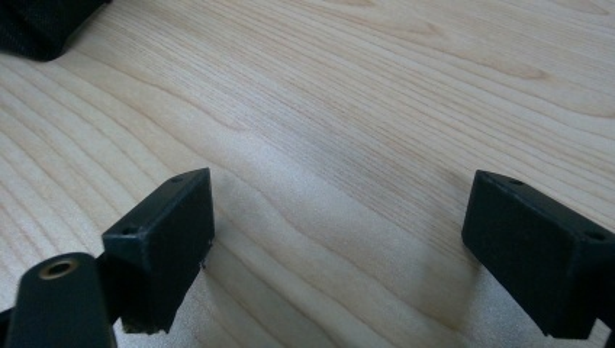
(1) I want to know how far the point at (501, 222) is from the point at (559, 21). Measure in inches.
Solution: 5.2
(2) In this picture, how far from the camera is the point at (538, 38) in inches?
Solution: 5.6
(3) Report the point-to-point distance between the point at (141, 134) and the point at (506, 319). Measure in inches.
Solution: 5.4
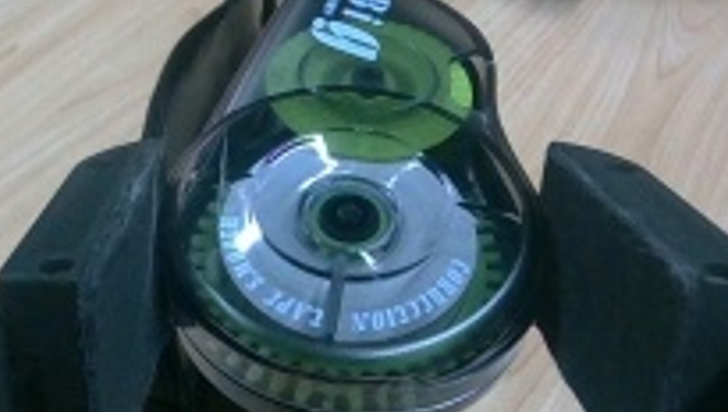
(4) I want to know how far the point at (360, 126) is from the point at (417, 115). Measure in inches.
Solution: 0.3
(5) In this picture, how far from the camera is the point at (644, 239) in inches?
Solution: 3.2
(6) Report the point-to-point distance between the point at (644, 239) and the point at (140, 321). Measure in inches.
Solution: 2.1
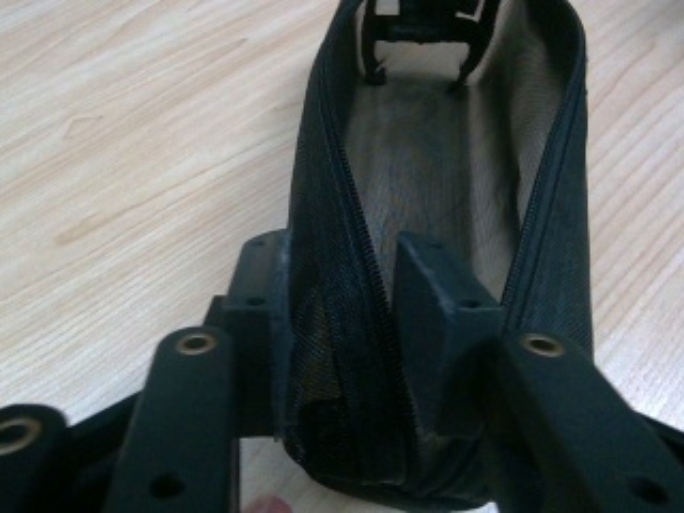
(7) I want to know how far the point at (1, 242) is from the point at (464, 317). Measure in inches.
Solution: 7.6
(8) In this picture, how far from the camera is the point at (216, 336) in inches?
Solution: 2.9
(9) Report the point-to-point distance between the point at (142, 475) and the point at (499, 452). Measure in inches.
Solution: 2.1
